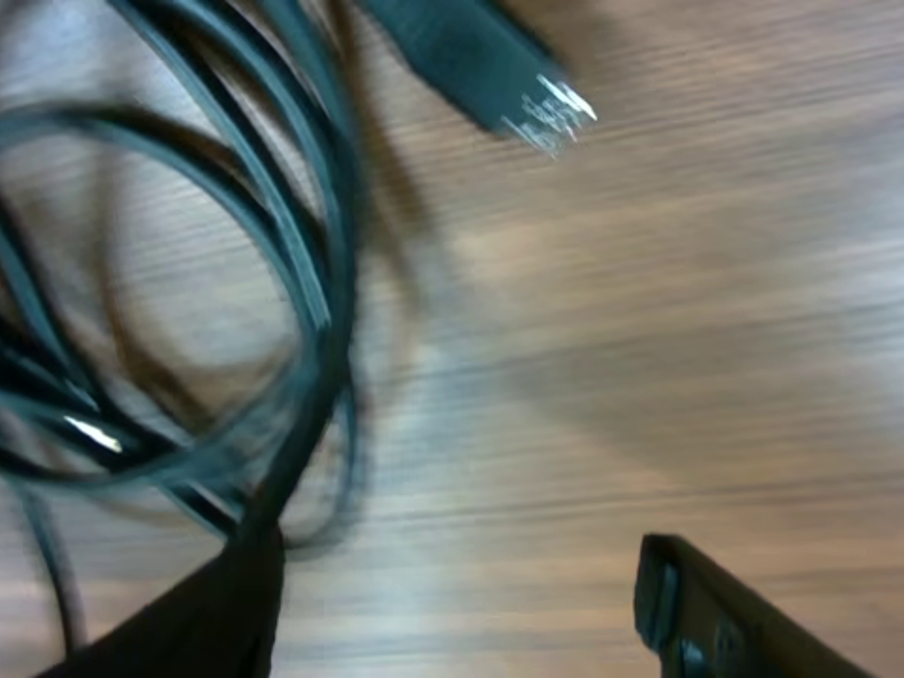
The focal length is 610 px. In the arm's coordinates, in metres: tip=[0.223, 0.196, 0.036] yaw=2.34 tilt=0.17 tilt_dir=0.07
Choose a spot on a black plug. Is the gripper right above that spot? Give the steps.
Black plug: at (471, 53)
Where the gripper would land: (493, 380)
Offset right in the picture ≈ -0.005 m
Offset up in the picture ≈ 0.066 m
Picture right, in the arm's axes = (cos(yaw), sin(yaw)) = (cos(2.34), sin(2.34)) = (-0.696, 0.718)
Picture up, in the arm's axes = (-sin(yaw), cos(yaw)) = (-0.718, -0.696)
Move = offset right · picture right + offset up · picture up = -0.005 · (-0.696, 0.718) + 0.066 · (-0.718, -0.696) = (-0.044, -0.050) m
Goal = tip + move = (0.223, 0.196) + (-0.044, -0.050) = (0.179, 0.146) m
Length of the move = √((-0.044)² + (-0.050)²) = 0.067 m
Lined up (within 0.02 m)? 0.067 ≥ 0.02, so no
